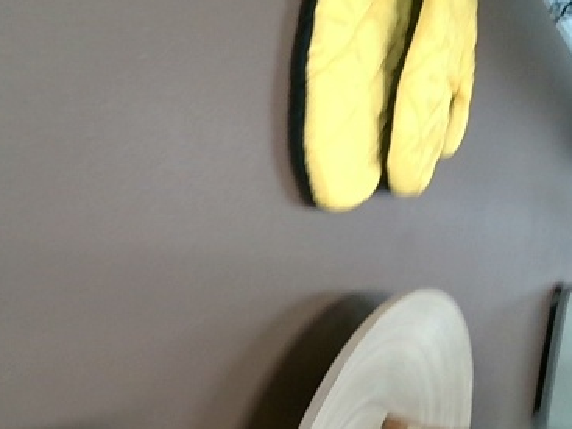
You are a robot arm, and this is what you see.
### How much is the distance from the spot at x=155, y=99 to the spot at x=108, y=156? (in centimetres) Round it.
3 cm

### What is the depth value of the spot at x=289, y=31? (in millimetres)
322 mm

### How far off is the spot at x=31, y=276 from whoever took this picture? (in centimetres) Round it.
21 cm

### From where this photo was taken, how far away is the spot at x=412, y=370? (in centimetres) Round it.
43 cm

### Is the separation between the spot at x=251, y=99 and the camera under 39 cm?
yes

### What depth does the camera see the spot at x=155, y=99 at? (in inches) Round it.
10 in

